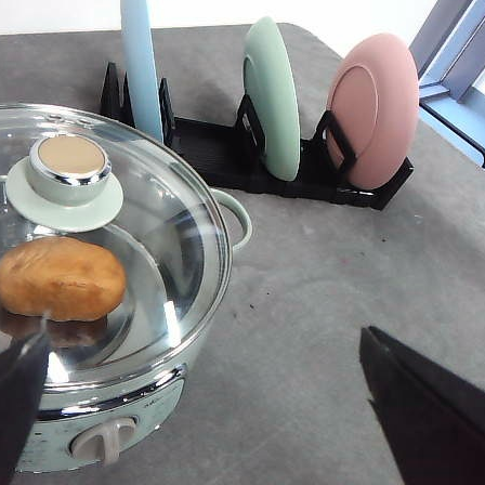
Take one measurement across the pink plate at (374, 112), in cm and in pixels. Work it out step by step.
Real size ≈ 19.0 cm
Edges: (372, 36), (372, 188)
Size in pixels = 188 - 36 = 152 px
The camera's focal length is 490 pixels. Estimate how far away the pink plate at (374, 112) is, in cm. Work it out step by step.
Depth = focal length · real size / size in pixels = 490 · 19.0 / 152 = 61.2 cm
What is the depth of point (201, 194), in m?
0.407
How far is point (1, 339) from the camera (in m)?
0.373
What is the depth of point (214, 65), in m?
0.862
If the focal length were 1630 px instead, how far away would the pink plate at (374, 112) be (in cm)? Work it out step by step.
Depth = focal length · real size / size in pixels = 1630 · 19.0 / 152 = 203.8 cm
